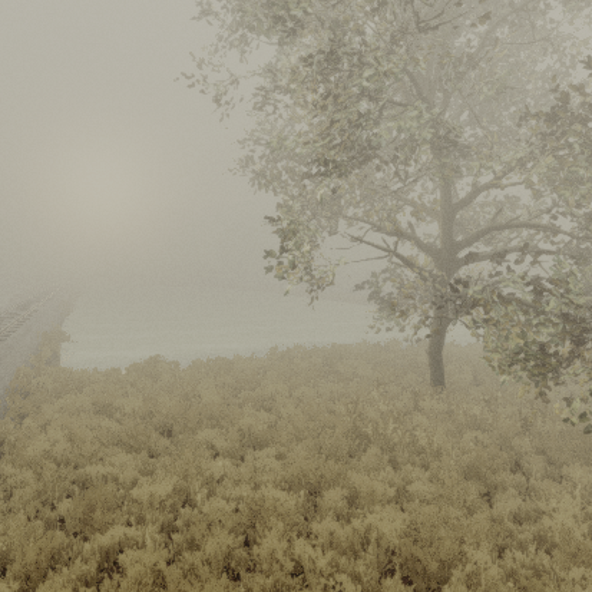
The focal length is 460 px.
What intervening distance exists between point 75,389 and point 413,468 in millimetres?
9554

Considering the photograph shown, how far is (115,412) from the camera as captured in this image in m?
11.8

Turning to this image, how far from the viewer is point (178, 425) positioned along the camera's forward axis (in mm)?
10297

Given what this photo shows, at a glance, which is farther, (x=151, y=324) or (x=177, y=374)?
(x=151, y=324)

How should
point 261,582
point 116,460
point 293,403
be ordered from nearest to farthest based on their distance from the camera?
point 261,582 → point 116,460 → point 293,403

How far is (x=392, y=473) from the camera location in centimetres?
846

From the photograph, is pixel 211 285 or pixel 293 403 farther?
pixel 211 285

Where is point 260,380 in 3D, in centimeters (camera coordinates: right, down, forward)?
(-119, 253, 1446)

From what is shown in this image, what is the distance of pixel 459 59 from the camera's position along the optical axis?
10488 millimetres

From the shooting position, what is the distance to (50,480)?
7.52m

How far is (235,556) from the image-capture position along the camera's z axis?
21.0 feet

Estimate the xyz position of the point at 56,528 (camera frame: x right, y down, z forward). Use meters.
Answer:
(-3.73, 3.55, 7.17)

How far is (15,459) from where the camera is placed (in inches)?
318

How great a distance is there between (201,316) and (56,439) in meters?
30.3

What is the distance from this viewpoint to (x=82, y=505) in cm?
676

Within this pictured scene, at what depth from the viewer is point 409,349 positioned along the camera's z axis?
19335 millimetres

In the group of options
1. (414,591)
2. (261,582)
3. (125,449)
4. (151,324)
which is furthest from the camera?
(151,324)

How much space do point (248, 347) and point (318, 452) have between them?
1335cm

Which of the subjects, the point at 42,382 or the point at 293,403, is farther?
the point at 42,382

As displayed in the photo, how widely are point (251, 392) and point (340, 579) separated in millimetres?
7301

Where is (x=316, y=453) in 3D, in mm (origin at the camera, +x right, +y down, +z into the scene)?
(322, 2992, 9372)
